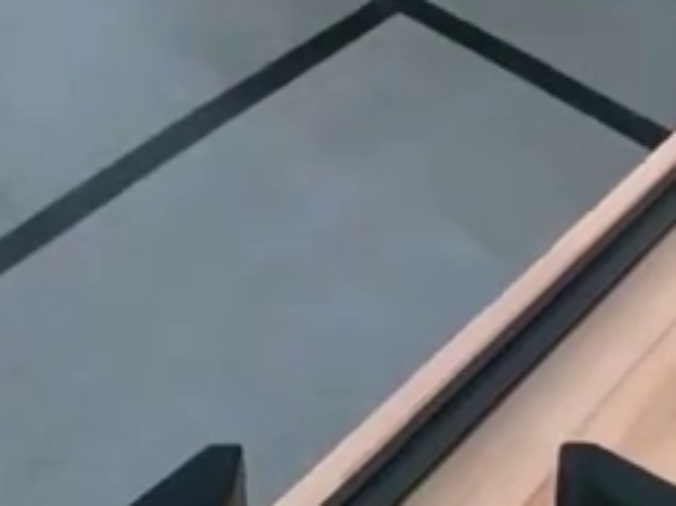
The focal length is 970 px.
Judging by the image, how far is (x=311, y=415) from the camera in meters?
1.437

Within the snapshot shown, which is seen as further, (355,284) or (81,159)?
(81,159)

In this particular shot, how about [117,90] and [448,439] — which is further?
[117,90]

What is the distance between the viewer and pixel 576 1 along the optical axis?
7.037 ft

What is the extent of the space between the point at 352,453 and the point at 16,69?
175.2 centimetres

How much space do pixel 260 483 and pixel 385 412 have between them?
0.954 m

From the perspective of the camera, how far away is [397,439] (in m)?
0.430

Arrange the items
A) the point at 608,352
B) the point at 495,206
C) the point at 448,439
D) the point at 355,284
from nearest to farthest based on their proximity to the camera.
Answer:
the point at 448,439 < the point at 608,352 < the point at 355,284 < the point at 495,206

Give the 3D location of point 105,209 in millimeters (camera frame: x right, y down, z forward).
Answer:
(-416, -75, 1725)

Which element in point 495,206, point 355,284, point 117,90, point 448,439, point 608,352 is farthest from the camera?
point 117,90

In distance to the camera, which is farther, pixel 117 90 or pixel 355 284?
pixel 117 90

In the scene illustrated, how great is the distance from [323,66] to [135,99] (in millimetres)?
383

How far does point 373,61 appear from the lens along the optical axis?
2008 millimetres

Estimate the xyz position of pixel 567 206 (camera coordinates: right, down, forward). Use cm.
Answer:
(40.5, -7.9, 173.2)

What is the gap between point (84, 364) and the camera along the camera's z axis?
1.499 meters

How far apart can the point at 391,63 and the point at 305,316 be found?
0.673 metres

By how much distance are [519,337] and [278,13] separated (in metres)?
1.754

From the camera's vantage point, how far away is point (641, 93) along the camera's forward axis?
6.350 feet

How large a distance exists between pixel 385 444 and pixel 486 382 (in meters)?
0.059

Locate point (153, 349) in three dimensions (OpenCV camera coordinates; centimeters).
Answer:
(-29.4, 15.5, 151.8)

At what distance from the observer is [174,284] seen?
63.32 inches

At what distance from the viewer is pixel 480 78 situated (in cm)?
197.1

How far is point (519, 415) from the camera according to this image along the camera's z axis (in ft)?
1.493
